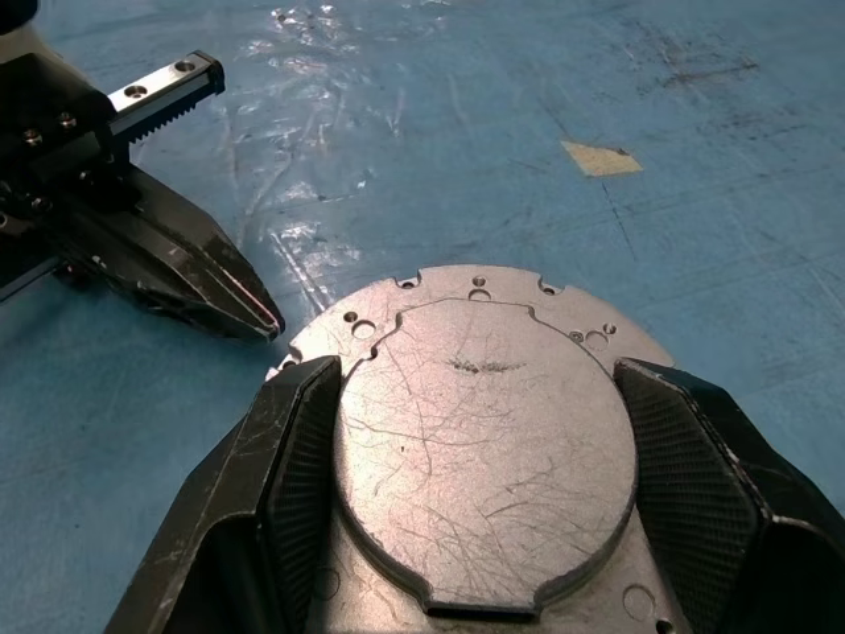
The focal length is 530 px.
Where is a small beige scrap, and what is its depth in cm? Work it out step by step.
Location: (601, 159)
Endpoints: (572, 157), (642, 169)
Size in pixels = sqrt((642 - 572)^2 + (169 - 157)^2) = 71 px
Physical size: about 2.8 cm
Depth = focal length * physical size / size in pixels = 530 * 2.8 / 71 = 20.9 cm
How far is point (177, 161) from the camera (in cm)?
22.3
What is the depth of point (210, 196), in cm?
20.9
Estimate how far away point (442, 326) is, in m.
0.101
